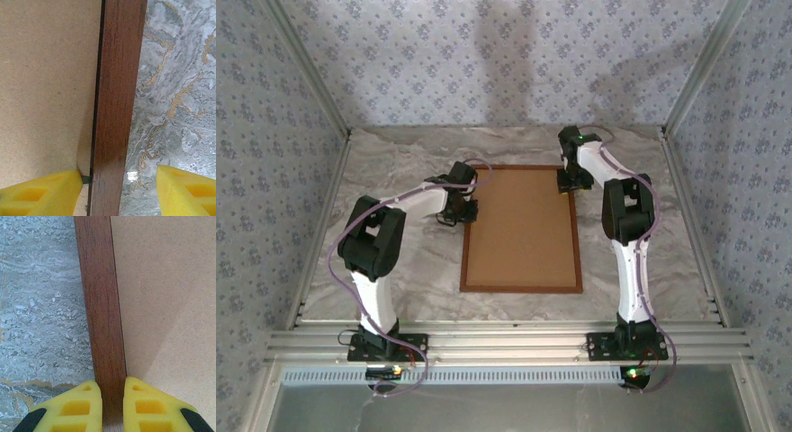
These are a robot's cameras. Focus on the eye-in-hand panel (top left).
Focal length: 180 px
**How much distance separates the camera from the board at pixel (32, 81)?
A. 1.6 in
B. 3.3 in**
B

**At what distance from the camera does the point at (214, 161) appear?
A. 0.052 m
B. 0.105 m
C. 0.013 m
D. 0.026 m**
B

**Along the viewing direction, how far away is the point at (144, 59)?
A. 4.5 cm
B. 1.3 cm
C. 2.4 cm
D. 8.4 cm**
D

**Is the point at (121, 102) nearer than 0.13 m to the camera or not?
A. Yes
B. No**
A

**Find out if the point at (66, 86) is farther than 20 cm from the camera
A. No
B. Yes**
A

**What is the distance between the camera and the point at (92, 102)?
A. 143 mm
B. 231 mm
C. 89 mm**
C

